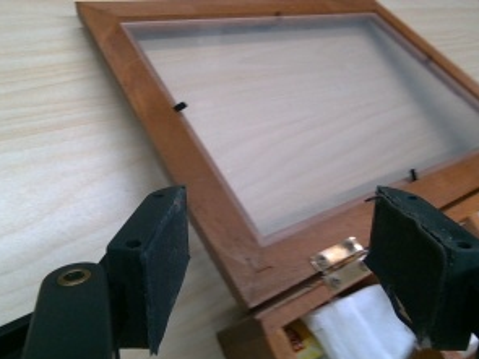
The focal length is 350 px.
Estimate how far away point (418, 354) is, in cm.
13.8
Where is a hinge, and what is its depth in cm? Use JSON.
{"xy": [338, 260], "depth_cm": 13.6}
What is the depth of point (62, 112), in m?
0.178
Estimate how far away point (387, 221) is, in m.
0.091
